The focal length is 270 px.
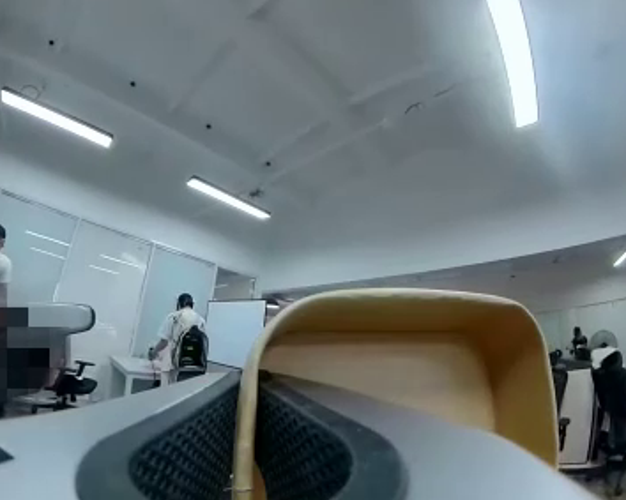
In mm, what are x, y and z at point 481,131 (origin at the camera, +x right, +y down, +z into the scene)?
(2106, -1400, 2990)

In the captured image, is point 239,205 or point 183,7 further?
point 239,205

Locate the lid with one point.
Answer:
(430,375)

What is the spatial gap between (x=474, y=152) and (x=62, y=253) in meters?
5.476

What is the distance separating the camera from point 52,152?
2.400 metres

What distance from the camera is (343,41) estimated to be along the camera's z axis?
87.44 inches

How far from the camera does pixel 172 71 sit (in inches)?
92.24

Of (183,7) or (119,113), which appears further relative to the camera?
(119,113)

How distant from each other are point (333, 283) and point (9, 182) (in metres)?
4.685

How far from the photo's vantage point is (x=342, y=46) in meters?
2.270

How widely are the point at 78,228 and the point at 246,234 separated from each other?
2825mm

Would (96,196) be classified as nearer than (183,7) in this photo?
No

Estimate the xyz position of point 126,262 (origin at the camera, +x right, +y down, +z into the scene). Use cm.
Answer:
(-256.4, 18.4, 314.5)

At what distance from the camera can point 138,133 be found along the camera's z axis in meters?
2.940

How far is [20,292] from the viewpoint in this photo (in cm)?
197.7

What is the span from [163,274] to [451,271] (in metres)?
3.868

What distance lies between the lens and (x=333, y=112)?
3.055 metres

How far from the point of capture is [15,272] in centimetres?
195.2
